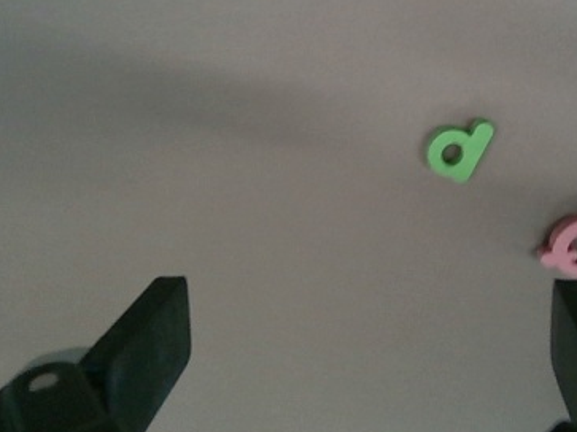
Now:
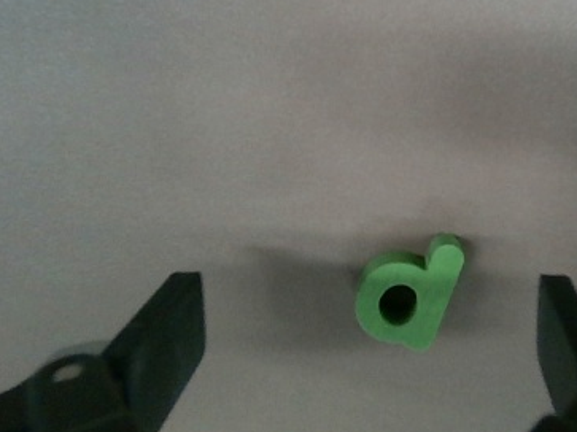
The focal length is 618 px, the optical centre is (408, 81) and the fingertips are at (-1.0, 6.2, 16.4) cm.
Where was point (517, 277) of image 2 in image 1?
[520, 147]
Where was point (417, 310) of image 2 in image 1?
[462, 159]
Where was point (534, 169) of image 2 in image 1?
[537, 87]
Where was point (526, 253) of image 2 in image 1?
[528, 134]
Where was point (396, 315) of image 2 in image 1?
[450, 160]
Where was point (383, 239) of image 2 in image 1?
[447, 117]
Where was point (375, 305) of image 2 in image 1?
[439, 152]
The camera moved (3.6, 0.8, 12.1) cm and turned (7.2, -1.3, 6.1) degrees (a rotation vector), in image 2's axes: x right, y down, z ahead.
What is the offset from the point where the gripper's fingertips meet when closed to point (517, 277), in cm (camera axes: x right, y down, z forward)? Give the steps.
Match in image 1: (520, 147)
Lens distortion: small
With the camera's turn undone = (520, 147) rotated by (-7.2, 1.3, -6.1) degrees = (548, 214)
Parallax in y = 214 − 277 = -63 px
Pixels from centre = 214 − 81 = 133 px
Depth = (focal length × move down − pixels from centre × move ahead) / parallax = (618 × 0.8 − 133 × 12.1) / (-63) = (494.4 − 1609.3) / (-63) = -1114.9 / (-63) = 17.7 cm
Right of the camera = (x − centre x) × depth / focal length = (517 − 408) × 17.7 / 618 = 3.1 cm
Down from the camera = (y − centre y) × depth / focal length = (277 − 81) × 17.7 / 618 = 5.6 cm
From the fingertips = (right, down, depth) − fingertips = (3.1, 5.6, 17.7) − (-1.0, 6.2, 16.4) = (4.1, -0.6, 1.3) cm
Between the fingers? maybe
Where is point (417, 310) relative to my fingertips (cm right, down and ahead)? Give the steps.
Match in image 1: (462, 159)
Lens distortion: small
With the camera's turn undone = (462, 159) rotated by (-7.2, 1.3, -6.1) degrees = (490, 233)
Parallax in y = 233 − 310 = -77 px
Pixels from centre = 233 − 81 = 152 px
Depth = (focal length × move down − pixels from centre × move ahead) / parallax = (618 × 0.8 − 152 × 12.1) / (-77) = (494.4 − 1839.2) / (-77) = -1344.8 / (-77) = 17.5 cm
Right of the camera = (x − centre x) × depth / focal length = (417 − 408) × 17.5 / 618 = 0.3 cm
Down from the camera = (y − centre y) × depth / focal length = (310 − 81) × 17.5 / 618 = 6.5 cm
From the fingertips = (right, down, depth) − fingertips = (0.3, 6.5, 17.5) − (-1.0, 6.2, 16.4) = (1.3, 0.3, 1.1) cm
Between the fingers? maybe
